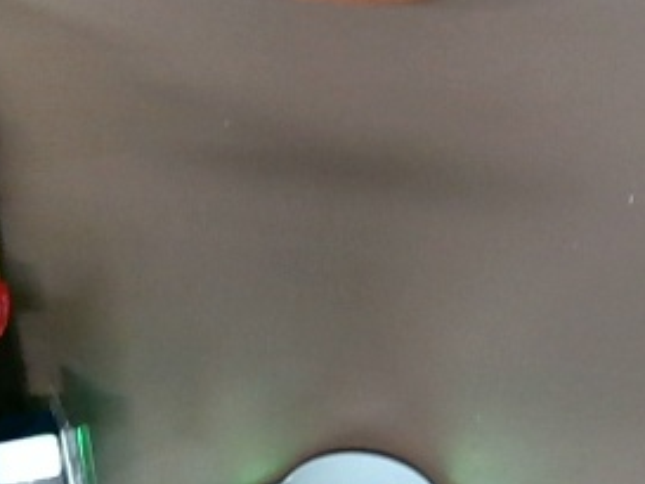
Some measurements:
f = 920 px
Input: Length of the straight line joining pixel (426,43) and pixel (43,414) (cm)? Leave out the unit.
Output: 40.0
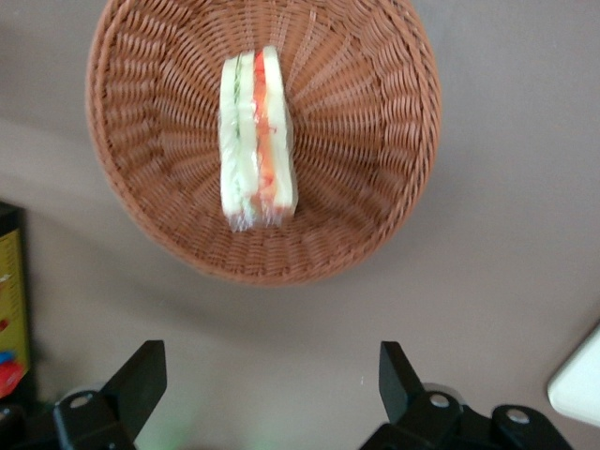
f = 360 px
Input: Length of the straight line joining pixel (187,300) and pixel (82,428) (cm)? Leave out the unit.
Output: 37.2
